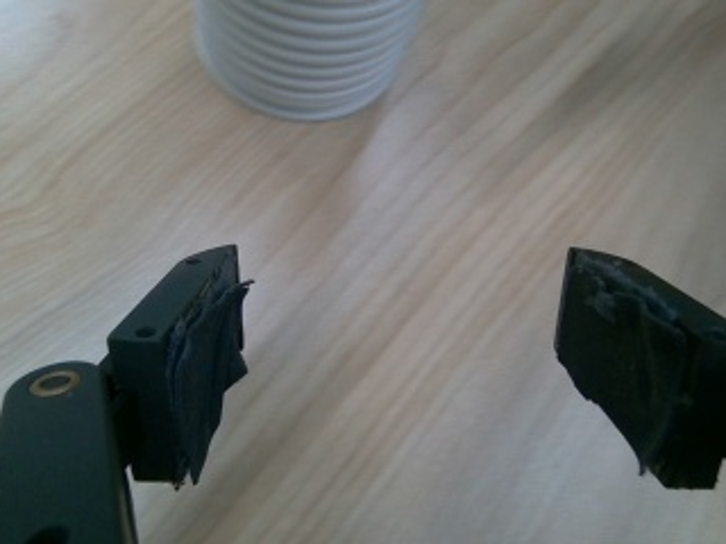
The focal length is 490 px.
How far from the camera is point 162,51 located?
161 mm

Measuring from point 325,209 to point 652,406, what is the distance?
10.3cm

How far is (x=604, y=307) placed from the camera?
90 mm

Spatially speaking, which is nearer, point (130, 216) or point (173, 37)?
point (130, 216)

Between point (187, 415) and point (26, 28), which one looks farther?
point (26, 28)

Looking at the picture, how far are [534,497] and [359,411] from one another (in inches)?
2.16

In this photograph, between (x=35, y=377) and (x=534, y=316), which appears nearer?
(x=35, y=377)

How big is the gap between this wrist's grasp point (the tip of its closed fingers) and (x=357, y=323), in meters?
0.033

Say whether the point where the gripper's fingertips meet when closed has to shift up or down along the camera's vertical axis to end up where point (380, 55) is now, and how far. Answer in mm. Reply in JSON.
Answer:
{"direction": "up", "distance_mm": 72}

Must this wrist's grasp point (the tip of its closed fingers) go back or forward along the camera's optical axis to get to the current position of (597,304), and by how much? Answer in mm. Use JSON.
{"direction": "back", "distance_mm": 22}

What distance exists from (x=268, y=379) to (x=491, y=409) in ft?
0.212

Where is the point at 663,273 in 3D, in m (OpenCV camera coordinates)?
(0.103, 0.000, 0.170)

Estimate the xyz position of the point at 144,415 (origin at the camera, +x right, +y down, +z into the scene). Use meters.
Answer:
(-0.031, 0.020, 0.068)

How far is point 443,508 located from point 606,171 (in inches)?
5.07

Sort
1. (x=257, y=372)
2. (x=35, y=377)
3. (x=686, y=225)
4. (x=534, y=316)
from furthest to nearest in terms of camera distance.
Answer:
1. (x=686, y=225)
2. (x=534, y=316)
3. (x=257, y=372)
4. (x=35, y=377)

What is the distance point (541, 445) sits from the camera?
14.3 centimetres

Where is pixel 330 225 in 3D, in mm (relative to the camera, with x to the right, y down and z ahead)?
(-10, -14, 152)

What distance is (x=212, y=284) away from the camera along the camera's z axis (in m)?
0.085

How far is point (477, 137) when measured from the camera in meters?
0.173

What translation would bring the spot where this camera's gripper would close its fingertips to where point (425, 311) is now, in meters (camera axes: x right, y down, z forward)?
(0.012, 0.004, 0.036)

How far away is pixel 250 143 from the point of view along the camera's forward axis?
156mm

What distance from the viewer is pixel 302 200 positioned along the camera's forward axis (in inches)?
6.03

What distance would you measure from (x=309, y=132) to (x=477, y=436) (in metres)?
0.107

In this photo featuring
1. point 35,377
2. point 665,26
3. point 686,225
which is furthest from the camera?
point 665,26

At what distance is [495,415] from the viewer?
14.4 cm

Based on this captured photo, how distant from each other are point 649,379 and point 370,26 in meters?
0.106

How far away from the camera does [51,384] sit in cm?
6.4
